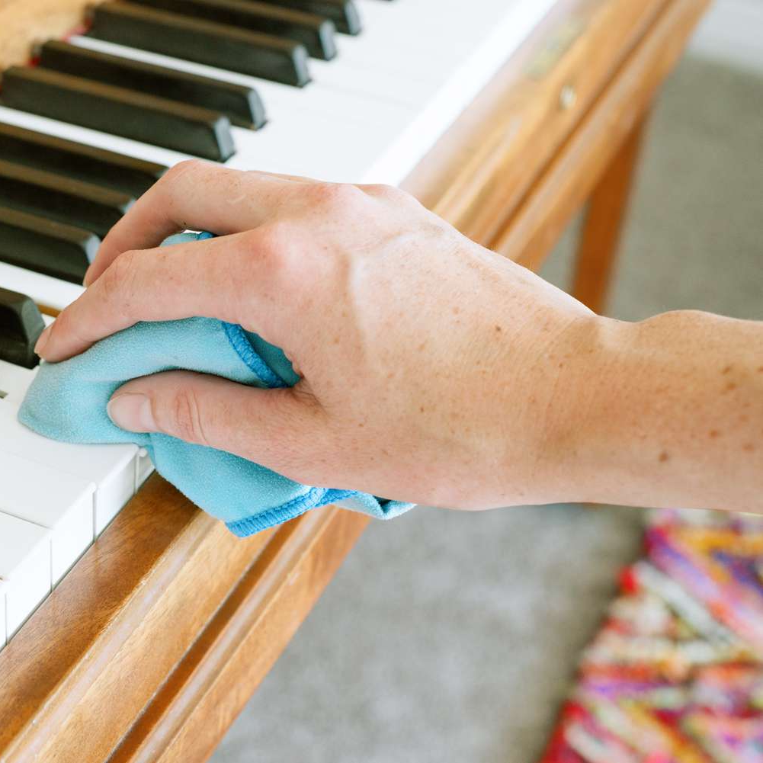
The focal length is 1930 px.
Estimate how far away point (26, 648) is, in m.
0.551
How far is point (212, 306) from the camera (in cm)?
55.1
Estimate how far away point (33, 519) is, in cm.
56.2
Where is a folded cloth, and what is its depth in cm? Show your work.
Pixel: (180, 460)
Edge pixels: (43, 363), (386, 518)
Size in pixels = √((386 - 43)² + (518 - 363)²) = 376 px
Physical size ≈ 11.3 cm
Distance from the camera = focal length · physical size / size in pixels = 1930 · 11.3 / 376 = 58.0 cm
